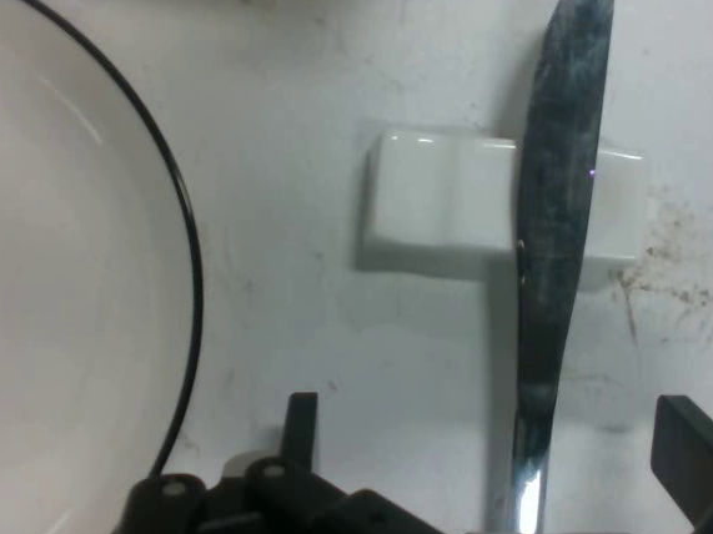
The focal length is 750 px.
Depth reading at the spot at pixel (637,402)? Answer in a sentence.
=> The z-distance from the camera to the spot at pixel (637,402) is 20.3 centimeters.
Depth reading at the knife seen at (552,292)? Answer in a sentence.
=> The z-distance from the camera to the knife seen at (552,292) is 19.2 centimeters.
Depth reading at the spot at pixel (570,146)? Answer in a sentence.
=> The z-distance from the camera to the spot at pixel (570,146) is 18.9 centimeters.
Depth reading at the spot at pixel (269,20)? Answer in a sentence.
=> The z-distance from the camera to the spot at pixel (269,20) is 21.3 centimeters.
Depth reading at the spot at pixel (649,359)? Answer in a sentence.
=> The z-distance from the camera to the spot at pixel (649,359) is 20.4 centimeters.
Depth reading at the spot at pixel (227,134)? Answer in a sentence.
=> The z-distance from the camera to the spot at pixel (227,134) is 21.0 centimeters.
Tell me how far into the scene the spot at pixel (344,59) sits, measured from the camera. Answer in a sentence.
=> In this image, the depth of the spot at pixel (344,59) is roughly 21.2 centimeters.
Where along the depth axis is the spot at pixel (139,344), counting from the camera? Answer in a sentence.
=> From the lens, the spot at pixel (139,344) is about 20.1 centimeters away.
